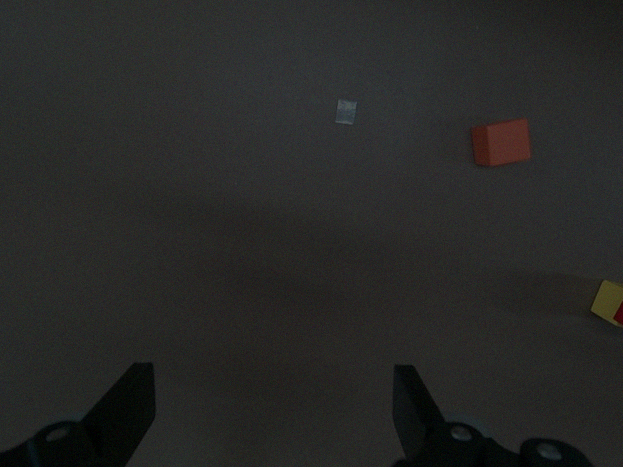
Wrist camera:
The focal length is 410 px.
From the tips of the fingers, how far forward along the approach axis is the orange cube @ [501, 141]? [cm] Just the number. 33.4
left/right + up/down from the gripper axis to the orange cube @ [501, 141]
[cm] right 25.1; up 12.8
